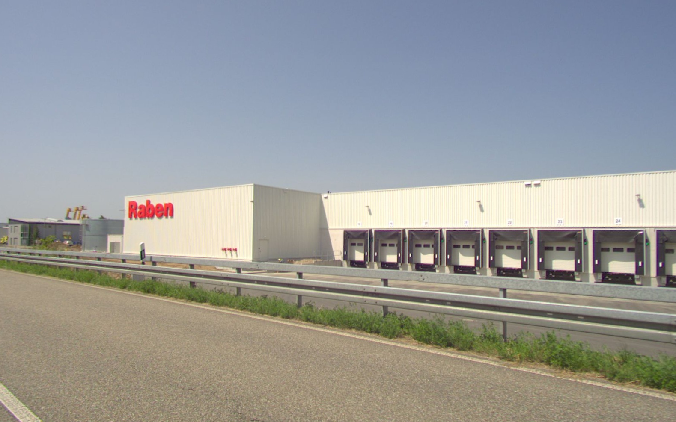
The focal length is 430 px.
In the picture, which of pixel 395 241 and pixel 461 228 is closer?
pixel 461 228

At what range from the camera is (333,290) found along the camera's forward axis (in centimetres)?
2715

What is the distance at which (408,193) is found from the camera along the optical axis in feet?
147

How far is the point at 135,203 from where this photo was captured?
55190 millimetres

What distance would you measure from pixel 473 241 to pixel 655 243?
13.4 meters

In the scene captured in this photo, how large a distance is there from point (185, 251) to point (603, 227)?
4112 cm

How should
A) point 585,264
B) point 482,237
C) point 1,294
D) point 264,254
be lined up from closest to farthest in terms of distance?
point 1,294 < point 585,264 < point 482,237 < point 264,254

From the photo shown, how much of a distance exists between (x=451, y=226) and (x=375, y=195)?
9.20 m

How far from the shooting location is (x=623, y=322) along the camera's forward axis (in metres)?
17.2

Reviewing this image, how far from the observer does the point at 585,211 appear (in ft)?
116

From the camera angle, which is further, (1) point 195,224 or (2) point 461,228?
(1) point 195,224

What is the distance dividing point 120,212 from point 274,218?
25.4 m

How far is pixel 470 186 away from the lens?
134 feet

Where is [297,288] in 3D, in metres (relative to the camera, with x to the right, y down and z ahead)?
(-2.74, 5.04, 28.36)

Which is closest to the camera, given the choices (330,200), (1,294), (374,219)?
(1,294)

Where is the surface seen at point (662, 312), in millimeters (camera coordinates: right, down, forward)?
(3362, 1022, 4507)

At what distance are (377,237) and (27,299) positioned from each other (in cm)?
3756

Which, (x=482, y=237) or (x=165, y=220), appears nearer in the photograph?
(x=482, y=237)

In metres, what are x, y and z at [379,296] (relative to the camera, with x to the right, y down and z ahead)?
(2.39, 4.78, 24.53)

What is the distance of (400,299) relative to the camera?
23.3 metres

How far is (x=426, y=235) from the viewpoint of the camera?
4255 cm

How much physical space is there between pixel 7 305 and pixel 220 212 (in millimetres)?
36443

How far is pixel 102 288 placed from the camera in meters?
12.1
